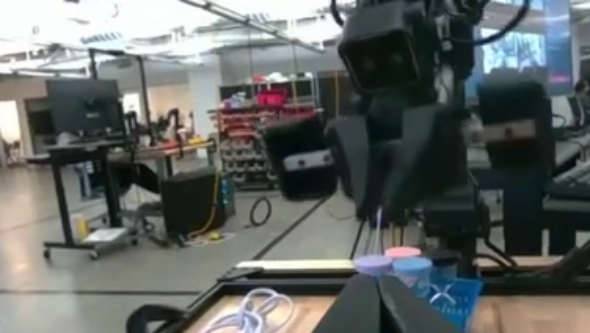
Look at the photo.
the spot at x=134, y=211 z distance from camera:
4.71 metres.
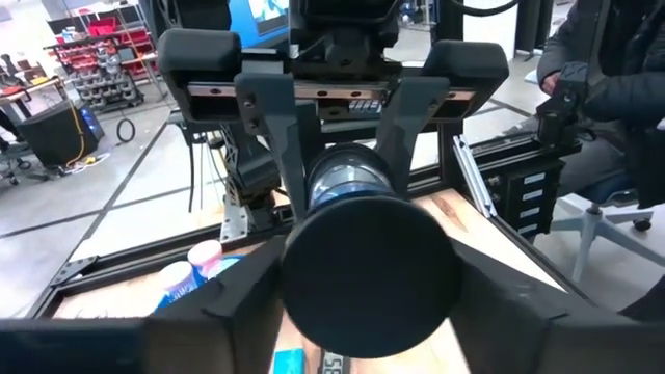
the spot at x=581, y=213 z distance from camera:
1.39 metres.
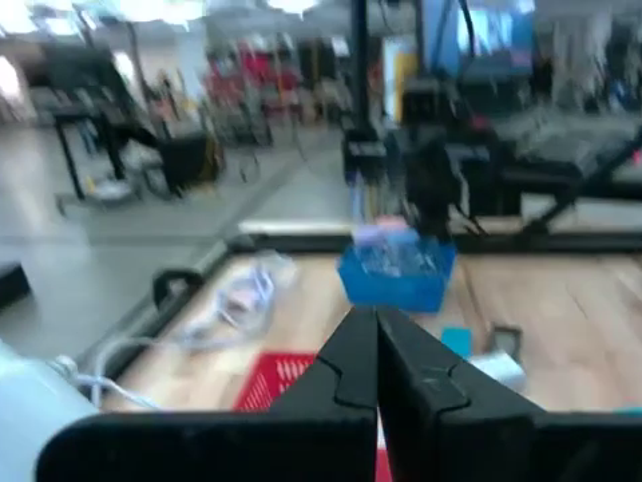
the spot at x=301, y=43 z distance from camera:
4.89 metres.
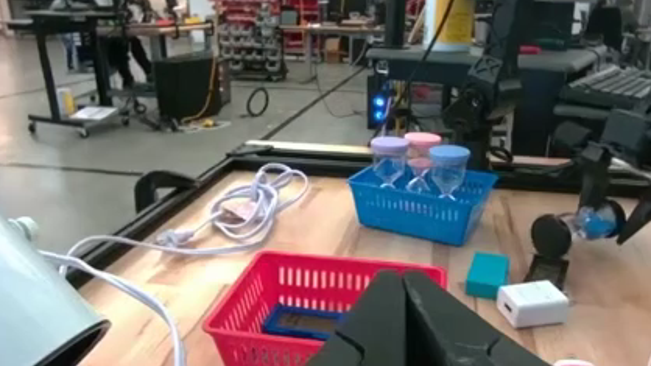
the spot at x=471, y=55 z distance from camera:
1.05 metres.
